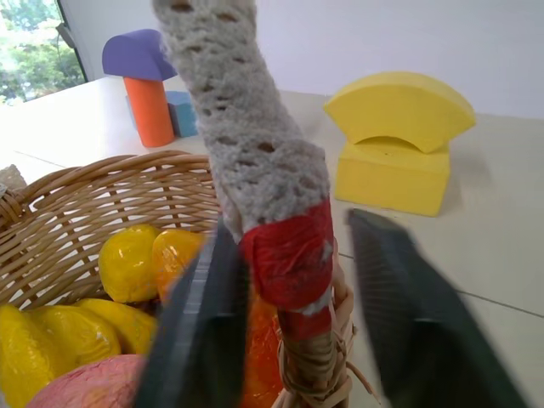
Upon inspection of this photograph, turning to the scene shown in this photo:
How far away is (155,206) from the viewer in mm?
230

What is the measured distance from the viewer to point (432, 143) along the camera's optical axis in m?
0.301

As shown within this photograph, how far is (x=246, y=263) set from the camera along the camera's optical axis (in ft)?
0.231

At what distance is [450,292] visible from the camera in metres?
0.064

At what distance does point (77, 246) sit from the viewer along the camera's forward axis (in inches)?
8.65

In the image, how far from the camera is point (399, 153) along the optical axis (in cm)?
30.8

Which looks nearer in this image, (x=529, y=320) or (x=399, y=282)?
(x=399, y=282)

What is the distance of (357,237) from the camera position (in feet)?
0.280

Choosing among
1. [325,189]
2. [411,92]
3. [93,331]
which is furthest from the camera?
[411,92]

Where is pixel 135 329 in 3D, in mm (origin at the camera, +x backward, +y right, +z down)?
(-182, -72, 69)

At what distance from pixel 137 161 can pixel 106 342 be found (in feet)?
0.343

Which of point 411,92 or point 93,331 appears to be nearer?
point 93,331

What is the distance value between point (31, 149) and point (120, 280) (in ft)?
1.522

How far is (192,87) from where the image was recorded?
0.205 ft

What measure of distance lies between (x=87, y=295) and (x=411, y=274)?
0.751 ft

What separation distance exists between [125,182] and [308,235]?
0.622 ft

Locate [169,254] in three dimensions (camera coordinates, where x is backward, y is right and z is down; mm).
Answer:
(-179, -53, 27)

